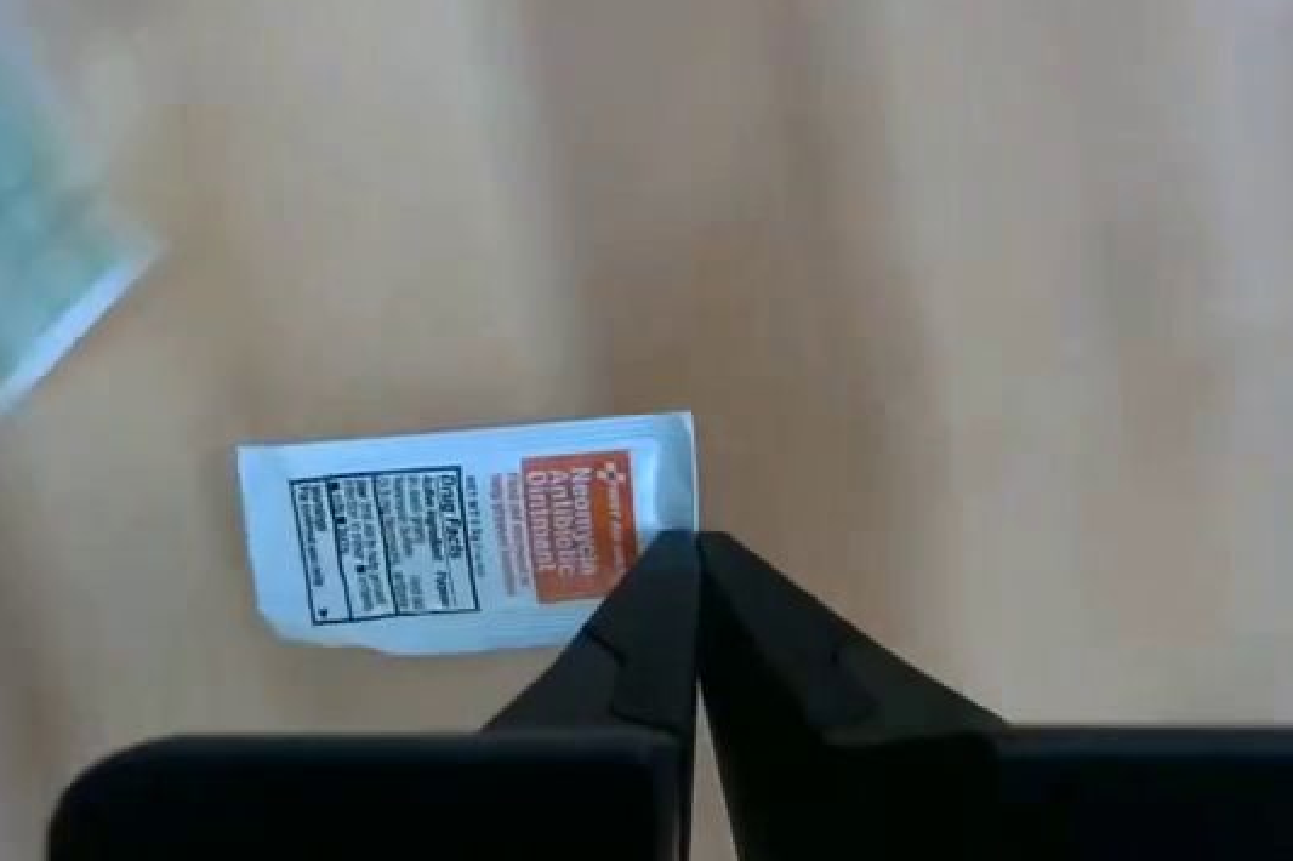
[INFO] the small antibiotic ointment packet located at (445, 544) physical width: 1.3 inches
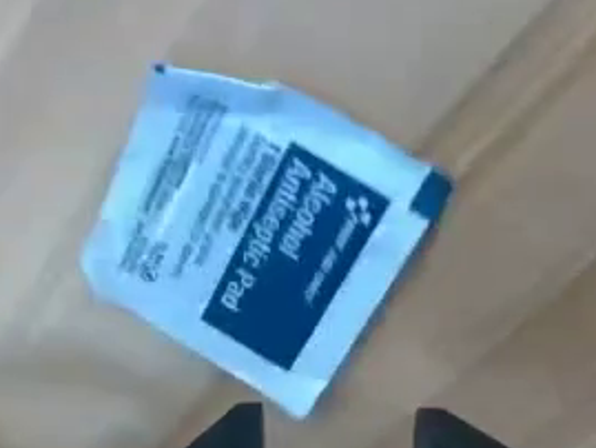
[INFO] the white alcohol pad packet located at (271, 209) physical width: 2.0 inches
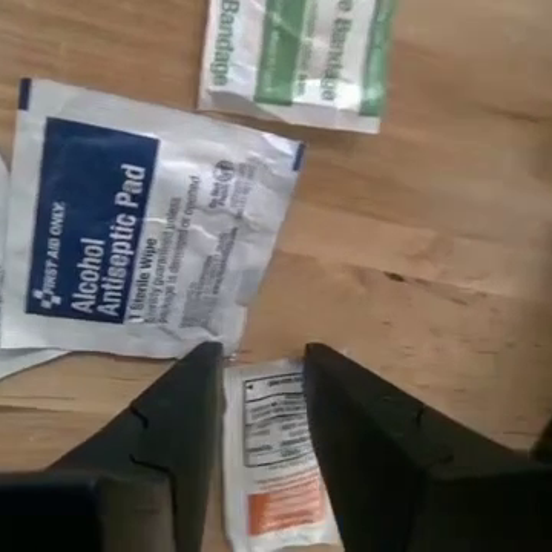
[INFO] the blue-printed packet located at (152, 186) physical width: 1.9 inches
